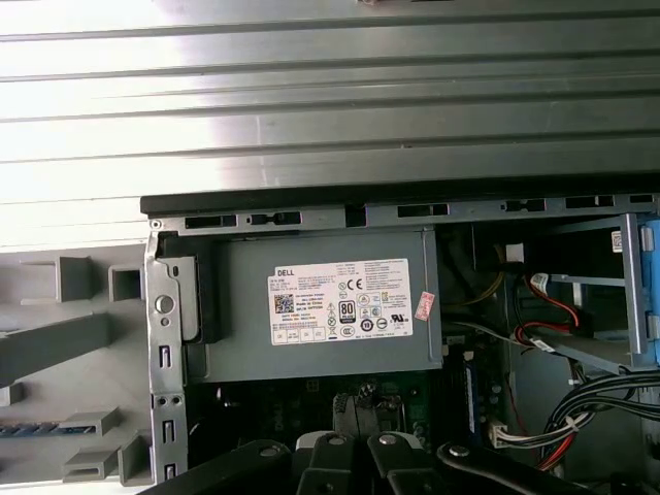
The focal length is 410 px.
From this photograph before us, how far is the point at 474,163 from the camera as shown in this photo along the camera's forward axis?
38.4 cm

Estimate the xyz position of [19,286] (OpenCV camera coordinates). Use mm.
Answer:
(-281, 30, 367)

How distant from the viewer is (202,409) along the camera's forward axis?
25.2 centimetres

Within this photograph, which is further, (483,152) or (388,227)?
(483,152)

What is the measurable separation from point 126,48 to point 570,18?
425mm

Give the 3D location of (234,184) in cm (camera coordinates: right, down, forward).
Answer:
(-8.7, -6.4, 37.9)

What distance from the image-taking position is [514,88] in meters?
0.387

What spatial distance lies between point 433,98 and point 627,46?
0.195 meters

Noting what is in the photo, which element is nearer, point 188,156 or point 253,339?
point 253,339

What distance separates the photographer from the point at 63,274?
33.5cm

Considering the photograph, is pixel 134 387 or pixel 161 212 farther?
pixel 134 387

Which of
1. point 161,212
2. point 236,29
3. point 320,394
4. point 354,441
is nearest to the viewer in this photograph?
point 354,441

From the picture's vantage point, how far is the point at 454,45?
15.24 inches

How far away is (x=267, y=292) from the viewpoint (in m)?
0.223

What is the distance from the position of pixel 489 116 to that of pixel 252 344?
311 mm

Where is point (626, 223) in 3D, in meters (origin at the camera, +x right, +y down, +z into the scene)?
(0.164, -0.016, 0.223)

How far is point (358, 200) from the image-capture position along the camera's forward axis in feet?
0.699

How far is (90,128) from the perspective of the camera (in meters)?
0.378

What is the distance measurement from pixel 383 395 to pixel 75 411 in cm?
27.7

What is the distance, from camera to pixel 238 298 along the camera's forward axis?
22.2cm

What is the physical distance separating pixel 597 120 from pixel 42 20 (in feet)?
1.750

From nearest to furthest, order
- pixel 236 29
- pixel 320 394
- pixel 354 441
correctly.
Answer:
pixel 354 441 → pixel 320 394 → pixel 236 29

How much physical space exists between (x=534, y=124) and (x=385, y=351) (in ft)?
0.955
